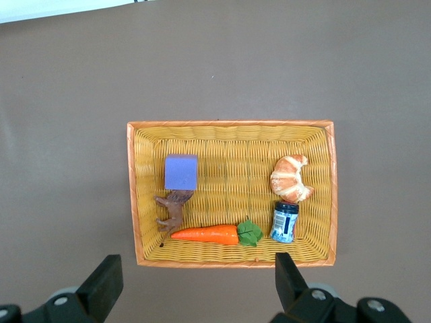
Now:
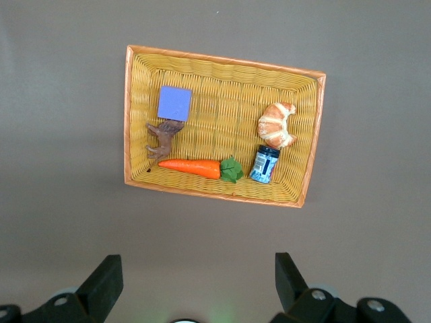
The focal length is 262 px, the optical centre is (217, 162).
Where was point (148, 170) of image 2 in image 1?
[161, 245]
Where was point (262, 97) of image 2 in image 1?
[271, 151]
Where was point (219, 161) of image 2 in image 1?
[236, 225]
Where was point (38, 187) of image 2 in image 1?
[45, 277]
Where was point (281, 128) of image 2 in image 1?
[296, 182]
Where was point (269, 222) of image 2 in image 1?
hidden
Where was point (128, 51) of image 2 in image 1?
[128, 128]
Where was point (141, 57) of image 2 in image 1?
[142, 131]
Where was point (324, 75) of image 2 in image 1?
[331, 123]
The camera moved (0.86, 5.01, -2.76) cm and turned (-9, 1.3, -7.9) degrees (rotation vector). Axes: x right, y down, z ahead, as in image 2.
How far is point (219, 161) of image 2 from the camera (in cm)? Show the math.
Same point in image 1: (236, 225)
Lens distortion: small
Without the rotation = (236, 225) rotated by (9, -1.3, 7.9) degrees = (224, 184)
Disparity in y = 184 - 161 = 23 px
Pixels from centre = 184 - 162 = 22 px
Depth = (focal length * move down - pixels from centre * move ahead) / disparity = (262 * 5.01 - 22 * (-2.76)) / 23 = (1312.62 - (-60.72)) / 23 = 1373.34 / 23 = 59.7 cm
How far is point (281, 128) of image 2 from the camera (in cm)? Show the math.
Same point in image 1: (296, 182)
Lens distortion: small
Without the rotation = (296, 182) rotated by (9, -1.3, 7.9) degrees = (289, 151)
Disparity in y = 151 - 128 = 23 px
Pixels from centre = 151 - 162 = -11 px
Depth = (focal length * move down - pixels from centre * move ahead) / disparity = (262 * 5.01 - (-11) * (-2.76)) / 23 = (1312.62 - 30.36) / 23 = 1282.26 / 23 = 55.8 cm
